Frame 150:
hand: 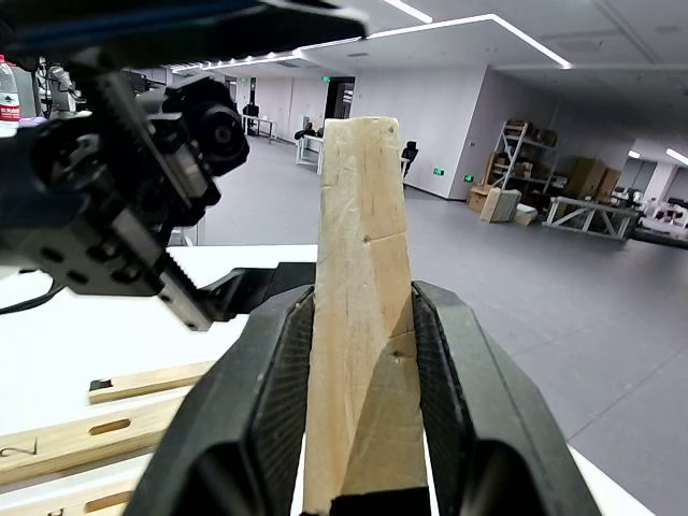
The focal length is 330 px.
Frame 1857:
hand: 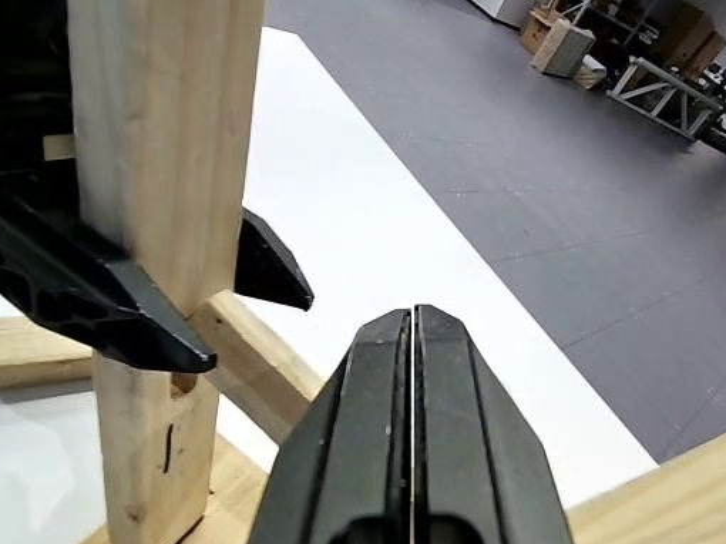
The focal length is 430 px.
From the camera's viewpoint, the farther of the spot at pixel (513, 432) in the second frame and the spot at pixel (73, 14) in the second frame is the spot at pixel (73, 14) in the second frame.
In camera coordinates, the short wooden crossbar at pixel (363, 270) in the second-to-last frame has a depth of 10.1 cm.
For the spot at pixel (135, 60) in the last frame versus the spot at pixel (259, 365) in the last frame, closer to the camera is the spot at pixel (135, 60) in the last frame.
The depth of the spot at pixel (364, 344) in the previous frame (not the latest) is 9.2 cm.
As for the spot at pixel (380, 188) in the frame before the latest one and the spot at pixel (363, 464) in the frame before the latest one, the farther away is the spot at pixel (380, 188) in the frame before the latest one.
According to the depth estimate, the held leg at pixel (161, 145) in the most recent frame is 9.9 cm from the camera.
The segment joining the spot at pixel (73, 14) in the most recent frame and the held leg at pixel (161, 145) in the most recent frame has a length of 2.5 cm.
